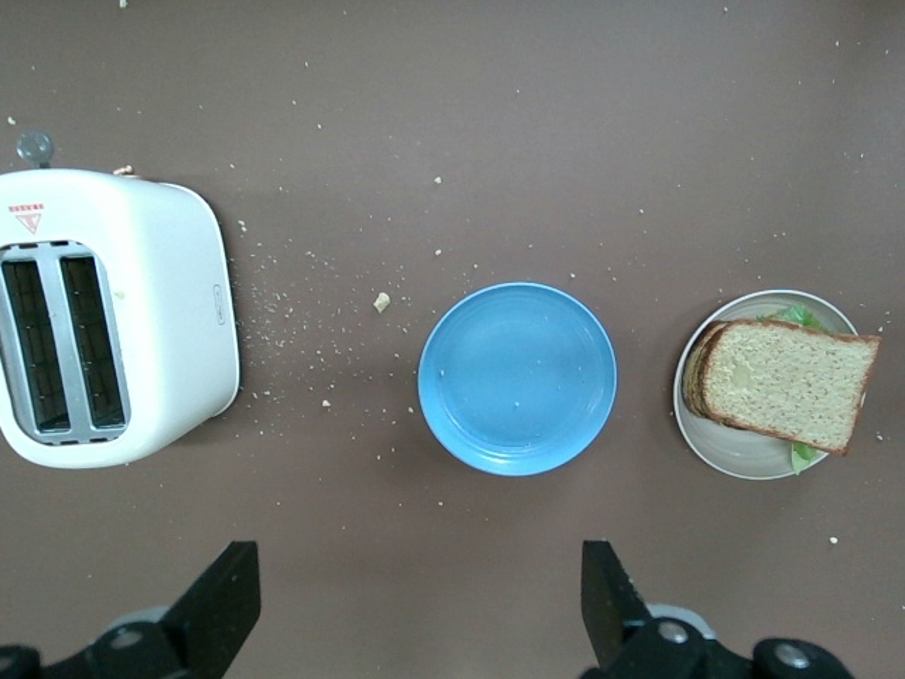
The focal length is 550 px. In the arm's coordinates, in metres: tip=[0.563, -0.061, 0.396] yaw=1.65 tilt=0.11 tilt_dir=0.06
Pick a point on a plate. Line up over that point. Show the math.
Plate: pixel (516, 371)
Where the gripper would land: (447, 330)
Error right in the picture ~ 0.069 m
Error up in the picture ~ -0.045 m
Picture right, in the arm's axes = (cos(yaw), sin(yaw)) = (cos(1.65), sin(1.65)) = (-0.079, 0.997)
Picture up, in the arm's axes = (-sin(yaw), cos(yaw)) = (-0.997, -0.079)
Move = error right * picture right + error up * picture up = 0.069 * (-0.079, 0.997) + (-0.045) * (-0.997, -0.079) = (0.039, 0.072) m
Target = tip + move = (0.563, -0.061) + (0.039, 0.072) = (0.602, 0.011) m
Distance to move = sqrt(0.039**2 + 0.072**2) = 0.082 m
Lined up to begin with (within 0.02 m)? 0.082 >= 0.02, so no
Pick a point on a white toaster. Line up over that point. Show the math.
White toaster: pixel (120, 343)
Where the gripper would land: (447, 330)
Error right in the picture ~ -0.232 m
Error up in the picture ~ 0.021 m (as if seen from straight overhead; perspective puts the point's pixel below the landing spot)
Picture right, in the arm's axes = (cos(yaw), sin(yaw)) = (cos(1.65), sin(1.65)) = (-0.079, 0.997)
Picture up, in the arm's axes = (-sin(yaw), cos(yaw)) = (-0.997, -0.079)
Move = error right * picture right + error up * picture up = -0.232 * (-0.079, 0.997) + 0.021 * (-0.997, -0.079) = (-0.003, -0.233) m
Target = tip + move = (0.563, -0.061) + (-0.003, -0.233) = (0.560, -0.294) m
Distance to move = sqrt((-0.003)**2 + (-0.233)**2) = 0.233 m
Lined up to begin with (within 0.02 m)? 0.233 >= 0.02, so no
